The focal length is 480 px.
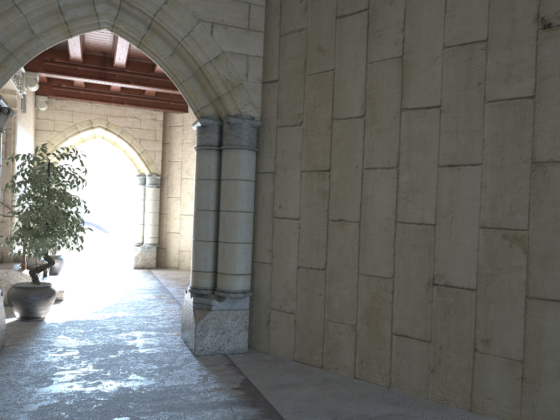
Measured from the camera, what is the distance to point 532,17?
8.12ft

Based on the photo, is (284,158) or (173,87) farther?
(173,87)

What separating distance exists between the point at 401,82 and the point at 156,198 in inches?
267

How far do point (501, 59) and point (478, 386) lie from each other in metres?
1.76

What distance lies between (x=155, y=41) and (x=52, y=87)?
567 centimetres

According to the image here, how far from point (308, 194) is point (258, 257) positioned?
66 centimetres

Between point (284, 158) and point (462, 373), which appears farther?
point (284, 158)

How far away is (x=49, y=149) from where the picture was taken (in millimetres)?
8352

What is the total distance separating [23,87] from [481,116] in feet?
20.3

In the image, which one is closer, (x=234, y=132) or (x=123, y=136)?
(x=234, y=132)

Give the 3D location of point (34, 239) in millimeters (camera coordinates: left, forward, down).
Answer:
(2147, 4232, 58)

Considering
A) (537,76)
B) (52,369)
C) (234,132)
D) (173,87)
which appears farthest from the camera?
(173,87)

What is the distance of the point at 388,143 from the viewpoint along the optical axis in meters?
3.00

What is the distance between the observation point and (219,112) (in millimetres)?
3619

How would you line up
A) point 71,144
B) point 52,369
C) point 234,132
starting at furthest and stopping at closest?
point 71,144, point 234,132, point 52,369

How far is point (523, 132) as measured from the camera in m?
2.50

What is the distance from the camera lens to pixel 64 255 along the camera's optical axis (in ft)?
36.1

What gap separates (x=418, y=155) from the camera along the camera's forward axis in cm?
287

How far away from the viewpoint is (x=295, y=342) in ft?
11.4

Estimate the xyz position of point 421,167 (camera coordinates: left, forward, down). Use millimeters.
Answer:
(-837, 2857, -386)

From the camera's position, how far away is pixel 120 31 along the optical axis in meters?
3.43

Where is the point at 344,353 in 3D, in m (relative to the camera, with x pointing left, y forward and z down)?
(-0.42, 3.20, 0.79)

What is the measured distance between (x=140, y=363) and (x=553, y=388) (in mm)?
2449
